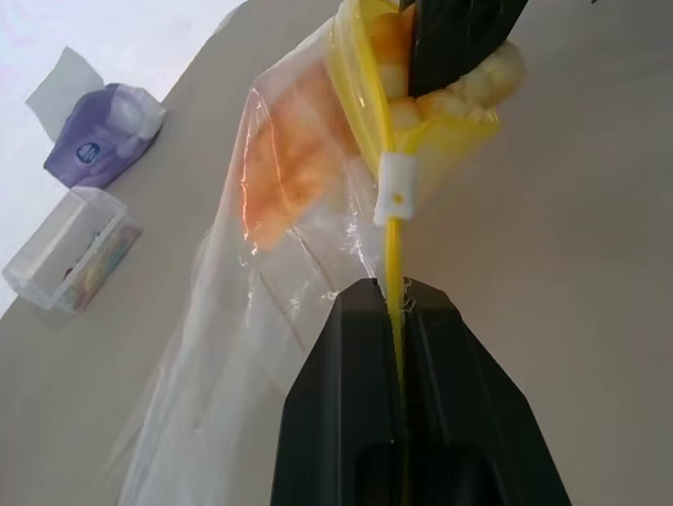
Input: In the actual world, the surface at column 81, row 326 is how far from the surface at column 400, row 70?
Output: approx 35 centimetres
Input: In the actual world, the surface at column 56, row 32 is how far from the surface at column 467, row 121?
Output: approx 85 centimetres
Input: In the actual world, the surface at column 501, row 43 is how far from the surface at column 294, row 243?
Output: approx 8 centimetres
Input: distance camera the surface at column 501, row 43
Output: About 11 centimetres from the camera.
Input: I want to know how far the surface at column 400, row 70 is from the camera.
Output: 11 centimetres from the camera.
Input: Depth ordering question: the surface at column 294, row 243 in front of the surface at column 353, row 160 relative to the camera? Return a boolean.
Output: false
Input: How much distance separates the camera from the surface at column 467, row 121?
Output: Around 11 centimetres.
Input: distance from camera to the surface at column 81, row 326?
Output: Looks like 37 centimetres.
